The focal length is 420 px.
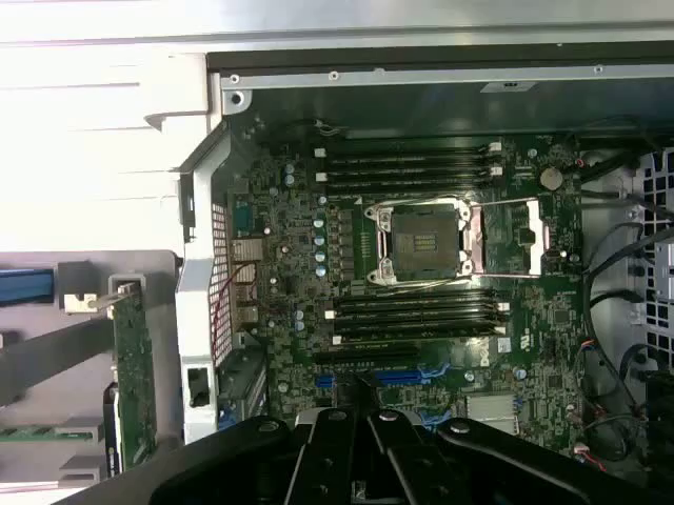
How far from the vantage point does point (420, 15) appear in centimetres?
36.5

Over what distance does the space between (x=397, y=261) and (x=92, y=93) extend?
12.15 inches

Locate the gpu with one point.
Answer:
(135, 367)

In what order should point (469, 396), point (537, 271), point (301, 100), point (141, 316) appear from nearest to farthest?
point (301, 100), point (537, 271), point (141, 316), point (469, 396)

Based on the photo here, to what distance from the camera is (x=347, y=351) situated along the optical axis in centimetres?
35.9

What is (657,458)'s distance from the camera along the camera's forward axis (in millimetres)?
321

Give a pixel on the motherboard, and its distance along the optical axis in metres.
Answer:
[422, 273], 0.359 metres

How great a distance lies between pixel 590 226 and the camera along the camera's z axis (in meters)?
0.37

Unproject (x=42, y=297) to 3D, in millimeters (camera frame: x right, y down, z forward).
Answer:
(-227, 31, 317)

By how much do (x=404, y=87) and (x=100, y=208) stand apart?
29.5 centimetres

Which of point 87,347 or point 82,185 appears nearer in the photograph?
point 87,347

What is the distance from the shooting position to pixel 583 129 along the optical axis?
35.5 cm

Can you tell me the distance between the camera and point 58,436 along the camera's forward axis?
347mm

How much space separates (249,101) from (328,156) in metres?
0.15

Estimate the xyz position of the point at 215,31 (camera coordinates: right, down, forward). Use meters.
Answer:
(-0.106, -0.200, 0.362)

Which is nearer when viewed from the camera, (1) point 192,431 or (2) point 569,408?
(1) point 192,431

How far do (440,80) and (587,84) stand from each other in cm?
8.6

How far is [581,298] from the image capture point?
367mm

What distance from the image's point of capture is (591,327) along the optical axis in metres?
0.36
